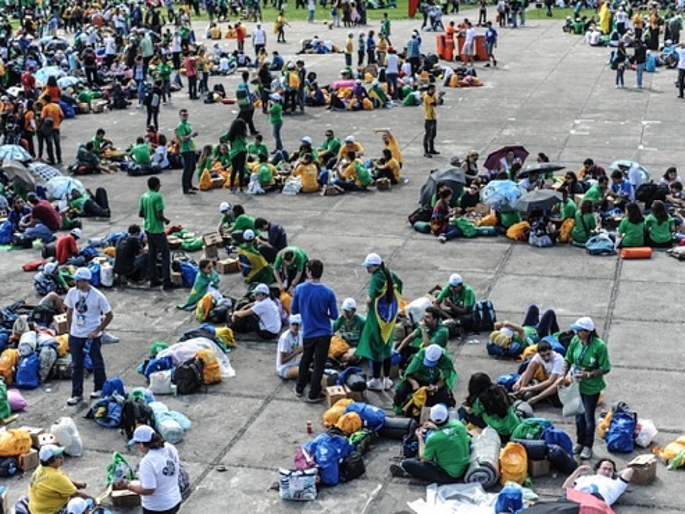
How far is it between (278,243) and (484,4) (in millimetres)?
36577

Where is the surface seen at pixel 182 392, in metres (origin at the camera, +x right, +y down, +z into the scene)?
(-1.98, 1.68, 14.74)

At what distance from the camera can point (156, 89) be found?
31.6m

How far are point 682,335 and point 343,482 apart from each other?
20.4 feet

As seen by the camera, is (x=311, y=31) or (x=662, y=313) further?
(x=311, y=31)

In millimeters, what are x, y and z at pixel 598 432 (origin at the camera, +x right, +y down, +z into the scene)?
(2821, 1940, 13230)

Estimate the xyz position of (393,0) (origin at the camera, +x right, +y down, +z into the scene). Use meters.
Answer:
(2.80, -13.97, 65.08)

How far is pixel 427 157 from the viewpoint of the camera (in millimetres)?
28207

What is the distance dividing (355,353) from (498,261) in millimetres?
5566

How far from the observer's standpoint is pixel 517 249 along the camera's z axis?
2063 centimetres

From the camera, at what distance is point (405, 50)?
137ft

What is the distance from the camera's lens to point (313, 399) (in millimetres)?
14371

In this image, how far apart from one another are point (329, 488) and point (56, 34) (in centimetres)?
4925

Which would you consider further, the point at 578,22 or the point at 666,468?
the point at 578,22

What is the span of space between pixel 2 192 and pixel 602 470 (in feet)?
52.7

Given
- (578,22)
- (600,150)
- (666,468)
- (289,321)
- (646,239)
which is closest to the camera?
(666,468)

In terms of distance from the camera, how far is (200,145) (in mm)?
30848

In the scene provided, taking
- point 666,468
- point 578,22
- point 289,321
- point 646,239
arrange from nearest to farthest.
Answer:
point 666,468 < point 289,321 < point 646,239 < point 578,22

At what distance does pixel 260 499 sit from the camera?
12086 millimetres

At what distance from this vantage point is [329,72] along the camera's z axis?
139ft

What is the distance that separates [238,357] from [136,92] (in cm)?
2376

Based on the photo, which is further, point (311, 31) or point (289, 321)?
point (311, 31)

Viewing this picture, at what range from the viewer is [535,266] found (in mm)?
19669
